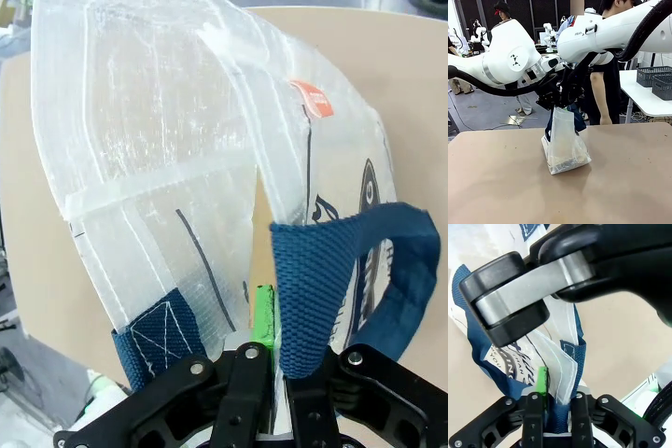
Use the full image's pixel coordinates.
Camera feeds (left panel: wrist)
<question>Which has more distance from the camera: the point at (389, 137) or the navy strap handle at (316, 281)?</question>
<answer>Looks like the point at (389, 137).</answer>
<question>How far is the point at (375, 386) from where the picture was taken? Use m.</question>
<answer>Depth: 0.081 metres.</answer>
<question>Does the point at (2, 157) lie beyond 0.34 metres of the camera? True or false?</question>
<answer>true</answer>
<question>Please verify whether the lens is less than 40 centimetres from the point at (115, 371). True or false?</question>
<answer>false</answer>
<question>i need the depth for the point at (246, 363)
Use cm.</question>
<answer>Roughly 9.8 centimetres.</answer>
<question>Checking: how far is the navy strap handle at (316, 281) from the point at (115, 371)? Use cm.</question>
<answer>Around 54.0 centimetres.</answer>
